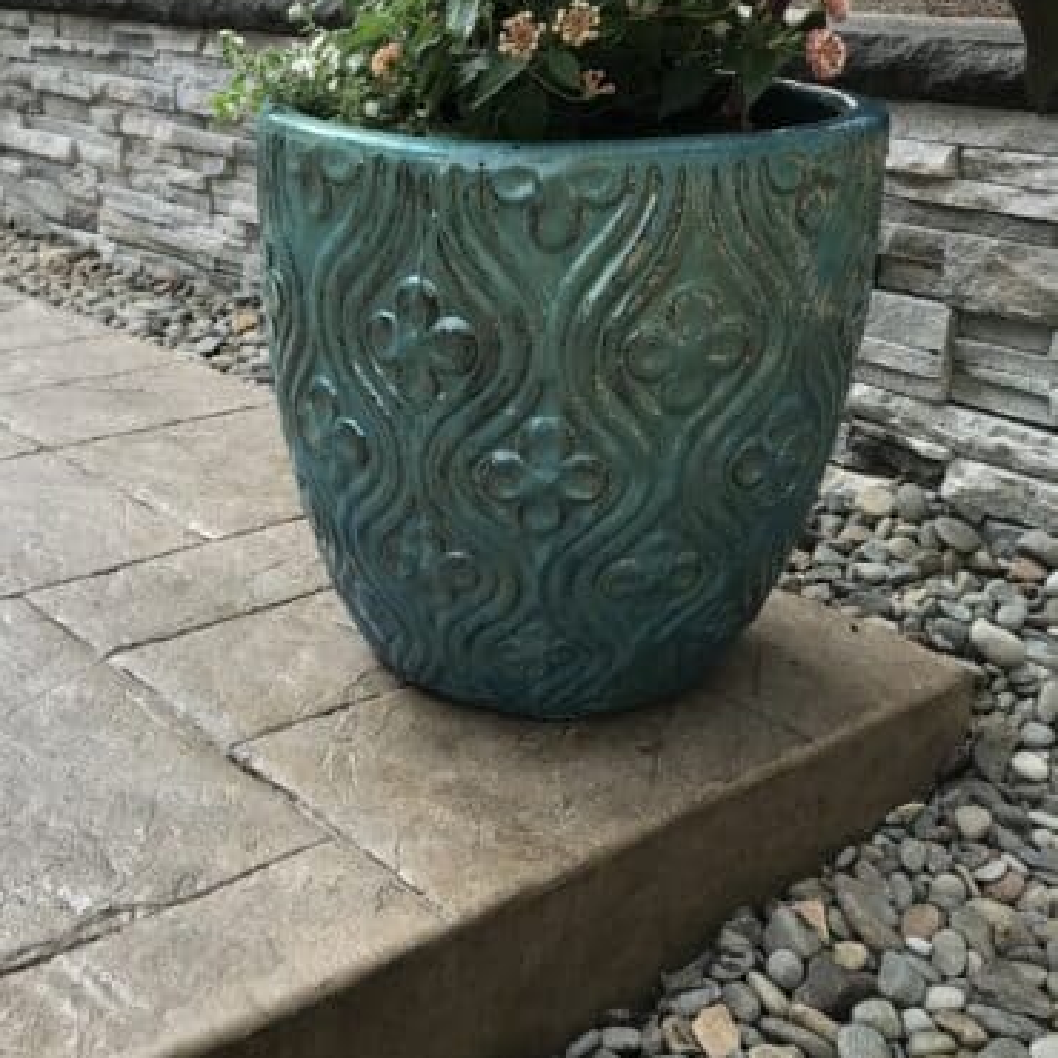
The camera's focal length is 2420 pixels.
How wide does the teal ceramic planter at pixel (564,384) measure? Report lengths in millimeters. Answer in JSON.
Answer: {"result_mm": 491}
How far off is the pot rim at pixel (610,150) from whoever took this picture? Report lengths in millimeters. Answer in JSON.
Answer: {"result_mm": 1694}
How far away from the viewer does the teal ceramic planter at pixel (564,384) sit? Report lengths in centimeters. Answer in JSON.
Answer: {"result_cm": 172.4}
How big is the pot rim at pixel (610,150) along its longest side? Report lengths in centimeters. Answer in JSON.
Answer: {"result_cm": 45.6}
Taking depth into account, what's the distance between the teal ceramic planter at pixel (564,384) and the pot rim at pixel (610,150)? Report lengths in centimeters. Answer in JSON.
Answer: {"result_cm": 16.8}
